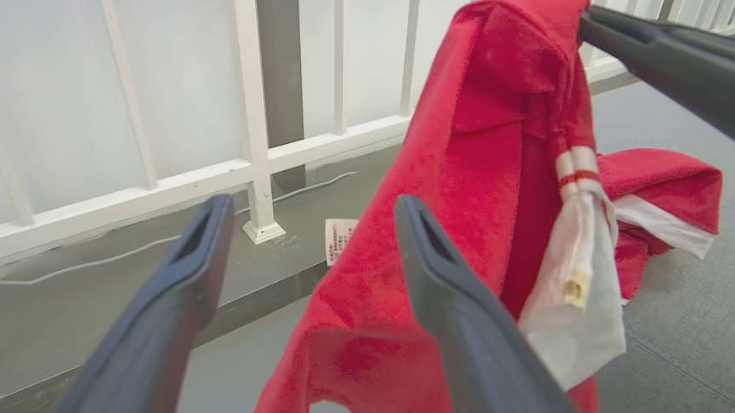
Input: In this picture, how far from the camera is the surface at (214, 355)?
A: 709 mm
B: 327 mm
C: 151 mm
Output: A: 709 mm
Input: depth from camera for the surface at (684, 129)
A: 710 mm
B: 498 mm
Output: A: 710 mm
Input: camera to the surface at (75, 289) distance pls
A: 1413 mm
B: 706 mm
Output: B: 706 mm
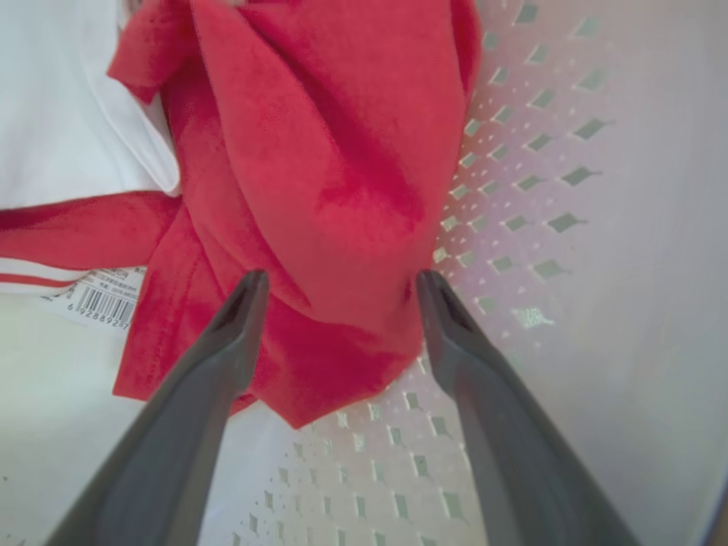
Input: In this picture, how far from the camera is the surface at (387, 401)?
A: 217 mm
B: 138 mm
C: 87 mm
Output: B: 138 mm
Input: depth from camera for the surface at (293, 467)
A: 747 mm
B: 345 mm
C: 160 mm
Output: C: 160 mm
Input: camera to the surface at (107, 321) distance pls
A: 148 mm
B: 272 mm
Output: A: 148 mm
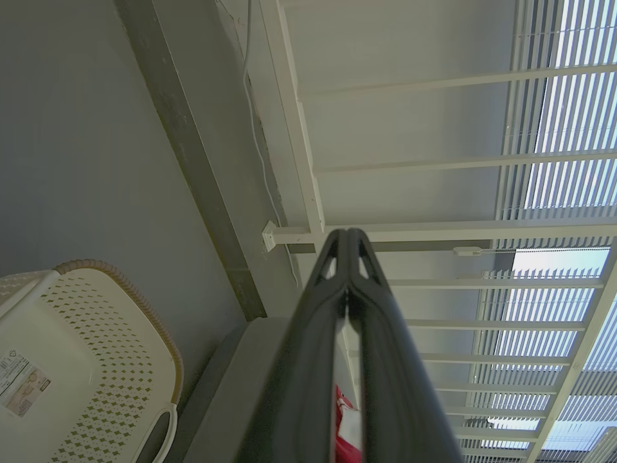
Input: In this picture, how far from the camera is the basket near (47, 359)?
A: 924 mm
B: 448 mm
Output: B: 448 mm
Input: depth from camera for the surface at (569, 228)
A: 747 mm
B: 1178 mm
C: 1860 mm
Output: A: 747 mm
Input: camera to the surface at (533, 370) distance pls
A: 1591 mm
B: 2247 mm
C: 3173 mm
D: 1127 mm
Output: D: 1127 mm
